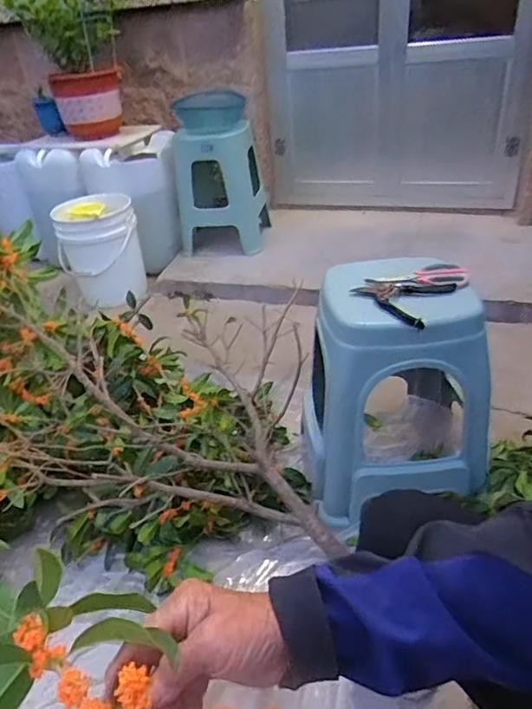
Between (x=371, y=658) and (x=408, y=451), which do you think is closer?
(x=371, y=658)

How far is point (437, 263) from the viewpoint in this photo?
3.432 feet

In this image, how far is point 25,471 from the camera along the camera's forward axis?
1.082 meters

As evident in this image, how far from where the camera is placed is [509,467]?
1.148m

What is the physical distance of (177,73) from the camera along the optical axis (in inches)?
95.91

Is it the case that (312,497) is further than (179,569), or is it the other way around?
(312,497)

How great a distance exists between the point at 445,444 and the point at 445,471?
0.283m

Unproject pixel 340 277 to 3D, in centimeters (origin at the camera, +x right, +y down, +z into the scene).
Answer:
(14.7, -15.2, 102.4)

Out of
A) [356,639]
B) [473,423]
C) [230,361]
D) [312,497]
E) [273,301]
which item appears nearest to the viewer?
[356,639]

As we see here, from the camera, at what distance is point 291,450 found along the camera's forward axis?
128.7 centimetres

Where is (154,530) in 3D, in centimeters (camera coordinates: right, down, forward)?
(-22.4, 35.4, 103.7)

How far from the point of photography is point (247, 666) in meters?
0.351

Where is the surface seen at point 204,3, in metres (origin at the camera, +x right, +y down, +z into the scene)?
(-0.274, -1.574, 2.317)

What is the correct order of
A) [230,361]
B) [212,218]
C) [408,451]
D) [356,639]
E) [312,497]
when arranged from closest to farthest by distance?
[356,639] → [312,497] → [408,451] → [230,361] → [212,218]

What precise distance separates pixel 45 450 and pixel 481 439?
865 mm

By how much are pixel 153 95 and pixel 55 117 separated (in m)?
0.500

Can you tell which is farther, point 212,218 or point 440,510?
point 212,218

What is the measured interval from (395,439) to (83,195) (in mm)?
1849

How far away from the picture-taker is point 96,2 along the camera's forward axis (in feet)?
7.423

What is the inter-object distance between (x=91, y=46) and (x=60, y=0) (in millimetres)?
205

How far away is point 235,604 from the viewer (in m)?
0.364

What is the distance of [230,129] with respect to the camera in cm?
208.3

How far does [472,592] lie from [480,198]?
7.980ft
